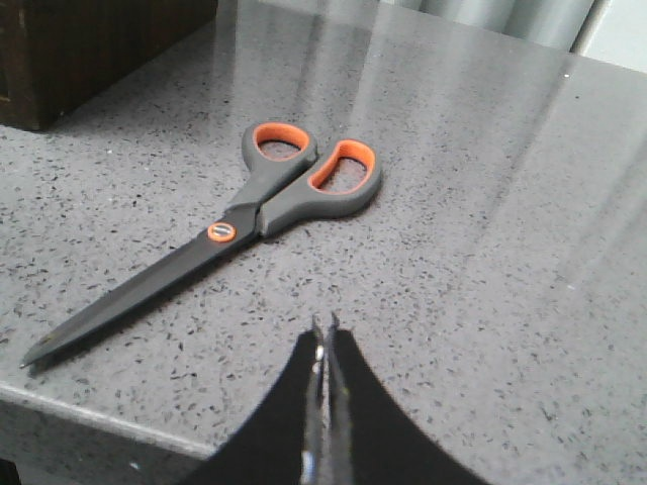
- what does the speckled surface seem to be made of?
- stone, maybe granite
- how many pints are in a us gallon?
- 8 pints
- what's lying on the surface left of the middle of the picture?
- a pair of scissors
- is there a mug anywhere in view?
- no, there's no mug in view.
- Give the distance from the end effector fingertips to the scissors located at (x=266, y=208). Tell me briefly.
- Roughly 12.9 cm.
